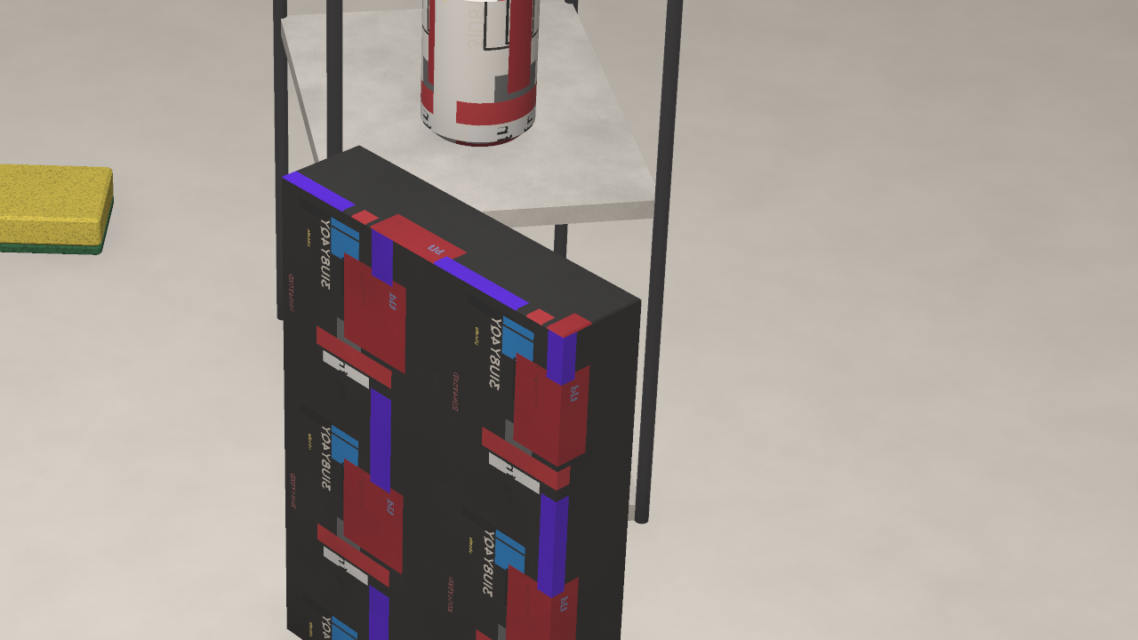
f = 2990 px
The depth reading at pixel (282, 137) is 5.9 ft.
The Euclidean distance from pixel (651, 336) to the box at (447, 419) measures 0.8 ft.
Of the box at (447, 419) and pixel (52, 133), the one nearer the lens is the box at (447, 419).
